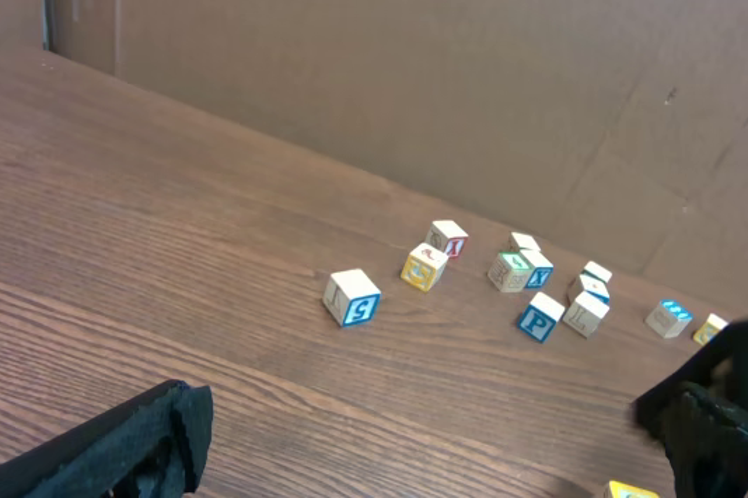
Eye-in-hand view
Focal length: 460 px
- Would the pale wooden cube seen at (352, 297) remain out ahead of the end effector after it moves 30 centimetres forward? Return a boolean.
- False
- Question for the scene: gripper goes 20 centimetres ahead in its facing direction — is the whitish cube seen at (538, 321) still beyond it? Return a boolean.
- True
- Figure out whether the pale wooden cube seen at (352, 297) lies left or right of the hand.
- Left
